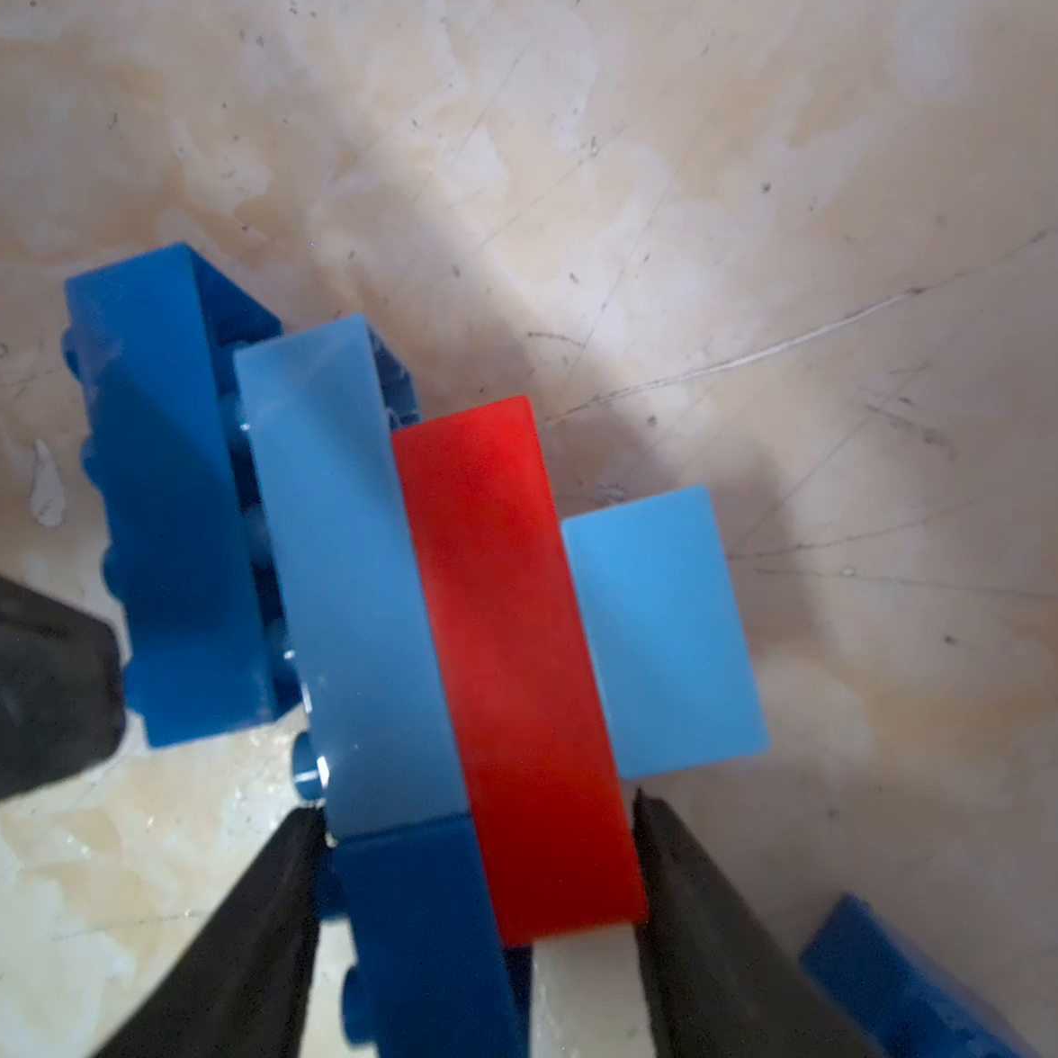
Would shifting the light blue block seen at <672, 662> a little to the right in the picture bring it closer to the small blue brick seen at <432, 981> there?
no
Suppose a coordinate system puts the light blue block seen at <672, 662> at a lower x than the small blue brick seen at <432, 981>. Toward which image side, left or right, does x increase?
left
If you convert top-origin pixel y to y-up coordinates using y' = height - y, which has the smaller y', the small blue brick seen at <432, 981> or the light blue block seen at <672, 662>?
the small blue brick
